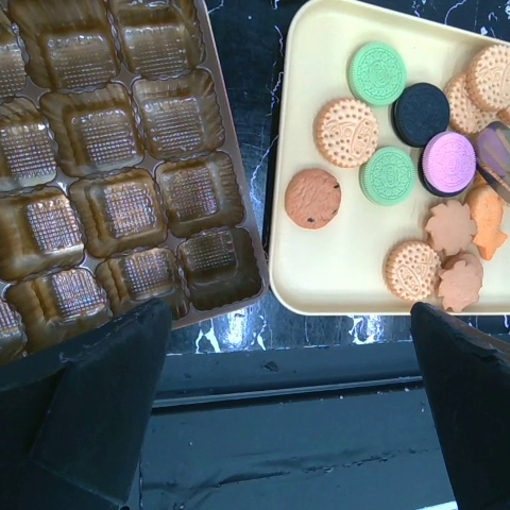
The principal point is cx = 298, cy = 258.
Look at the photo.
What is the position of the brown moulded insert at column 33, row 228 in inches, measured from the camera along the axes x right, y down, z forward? [-6.2, -0.7, 9.6]
